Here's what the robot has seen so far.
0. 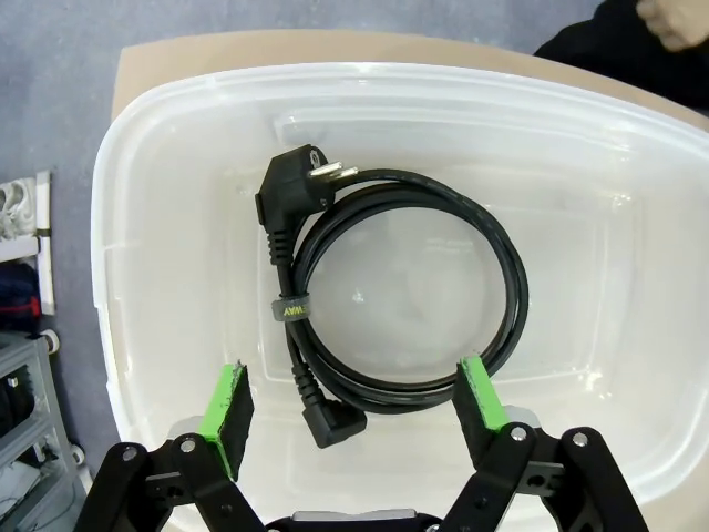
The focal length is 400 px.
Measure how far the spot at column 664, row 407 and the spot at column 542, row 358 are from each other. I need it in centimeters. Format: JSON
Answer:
{"result_cm": 10.0}
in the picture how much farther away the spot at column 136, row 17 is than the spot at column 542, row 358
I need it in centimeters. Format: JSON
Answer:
{"result_cm": 74.7}
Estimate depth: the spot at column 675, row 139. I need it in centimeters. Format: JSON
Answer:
{"result_cm": 14.5}
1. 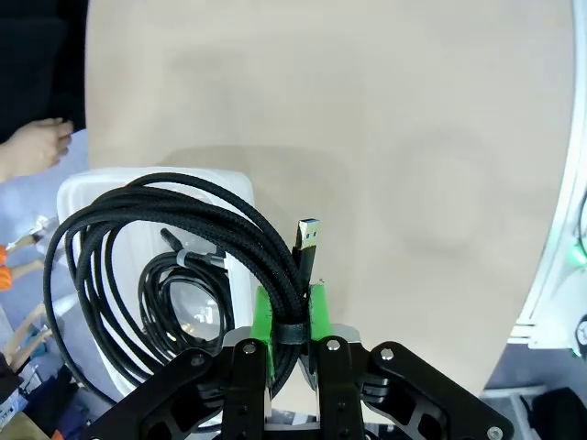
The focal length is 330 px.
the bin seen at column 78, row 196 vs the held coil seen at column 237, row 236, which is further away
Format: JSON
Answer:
{"result": "bin"}
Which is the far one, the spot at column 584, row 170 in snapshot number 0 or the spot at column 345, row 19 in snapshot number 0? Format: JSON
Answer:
{"result": "spot at column 345, row 19 in snapshot number 0"}
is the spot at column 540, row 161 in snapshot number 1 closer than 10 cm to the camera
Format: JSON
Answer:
{"result": false}
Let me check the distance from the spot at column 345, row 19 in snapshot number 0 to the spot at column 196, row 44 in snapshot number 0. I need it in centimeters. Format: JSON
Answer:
{"result_cm": 98.5}
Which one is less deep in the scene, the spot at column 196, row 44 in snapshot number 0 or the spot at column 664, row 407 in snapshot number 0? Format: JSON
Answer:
{"result": "spot at column 664, row 407 in snapshot number 0"}
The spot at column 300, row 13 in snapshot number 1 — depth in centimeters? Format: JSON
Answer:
{"result_cm": 28.8}
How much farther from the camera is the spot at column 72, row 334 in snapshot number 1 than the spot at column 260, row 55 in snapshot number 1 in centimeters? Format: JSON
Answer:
{"result_cm": 168.9}
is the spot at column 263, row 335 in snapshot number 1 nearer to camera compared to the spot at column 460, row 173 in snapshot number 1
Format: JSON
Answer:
{"result": true}
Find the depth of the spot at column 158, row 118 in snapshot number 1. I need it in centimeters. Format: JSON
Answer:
{"result_cm": 36.0}
